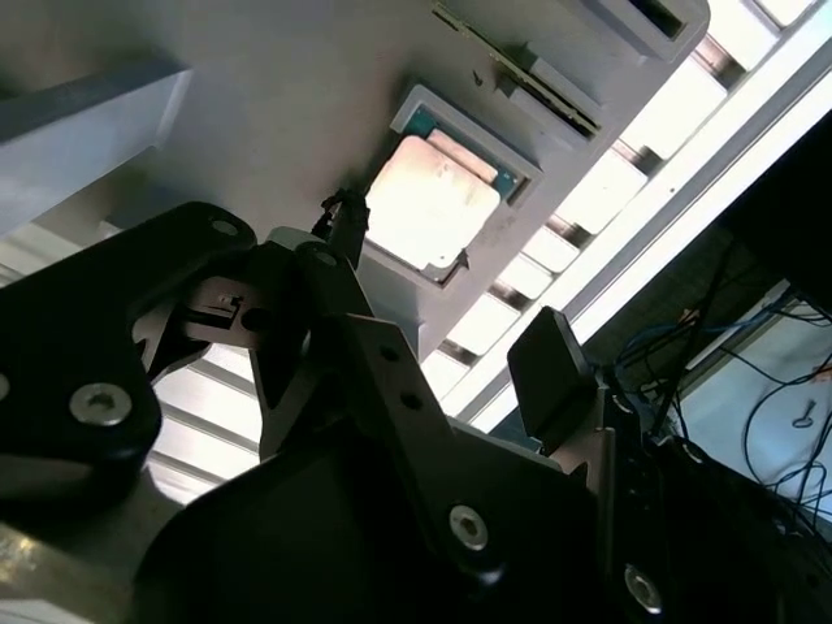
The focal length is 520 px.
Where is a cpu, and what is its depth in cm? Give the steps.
Location: (428, 200)
Edges: (377, 176), (471, 241)
Size in pixels = √((471 - 377)² + (241 - 176)²) = 114 px
Actual size ≈ 4.3 cm
Distance = focal length · actual size / size in pixels = 520 · 4.3 / 114 = 19.6 cm
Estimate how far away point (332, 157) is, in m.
0.197
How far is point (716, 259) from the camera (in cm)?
117.6
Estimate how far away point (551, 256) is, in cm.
22.7
